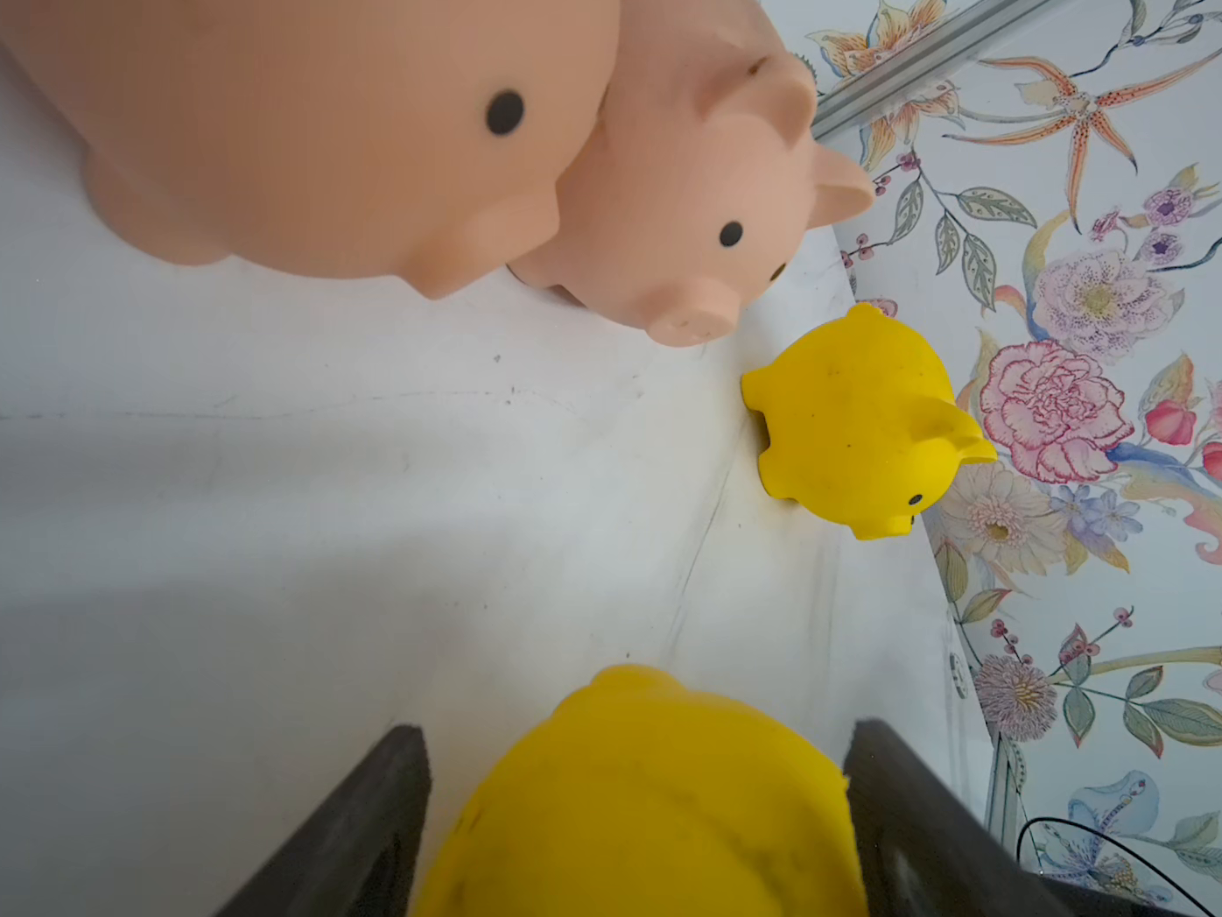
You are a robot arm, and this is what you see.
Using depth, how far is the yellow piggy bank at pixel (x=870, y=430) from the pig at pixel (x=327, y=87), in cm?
They're about 26.8 cm apart.

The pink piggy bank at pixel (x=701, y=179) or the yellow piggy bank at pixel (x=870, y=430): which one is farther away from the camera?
The yellow piggy bank is further away.

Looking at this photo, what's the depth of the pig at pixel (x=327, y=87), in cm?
7.9 cm or so.

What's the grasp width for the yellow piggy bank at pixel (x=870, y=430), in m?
Looks like 0.109 m.

